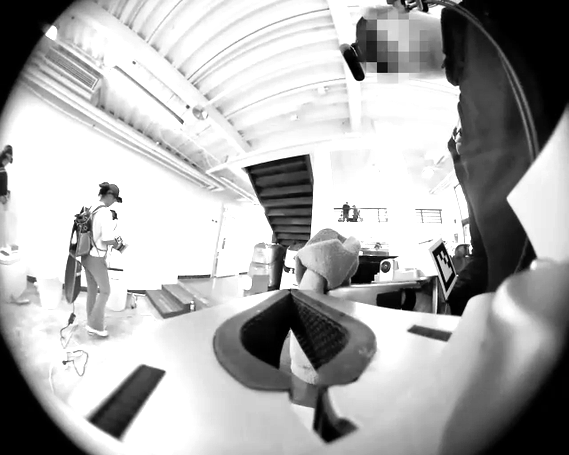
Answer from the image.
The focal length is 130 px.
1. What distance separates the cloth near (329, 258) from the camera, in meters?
Approximately 0.11m
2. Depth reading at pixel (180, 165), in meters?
Approximately 2.15m
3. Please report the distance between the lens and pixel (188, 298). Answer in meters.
Approximately 1.83m
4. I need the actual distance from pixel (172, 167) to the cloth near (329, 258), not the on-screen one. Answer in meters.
Approximately 3.40m
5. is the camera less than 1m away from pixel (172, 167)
No
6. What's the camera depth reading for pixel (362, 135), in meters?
Approximately 1.45m
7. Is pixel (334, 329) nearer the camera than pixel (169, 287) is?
Yes
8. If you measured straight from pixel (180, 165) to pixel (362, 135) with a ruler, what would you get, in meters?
Approximately 3.21m
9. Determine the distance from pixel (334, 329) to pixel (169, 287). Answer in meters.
Approximately 3.29m
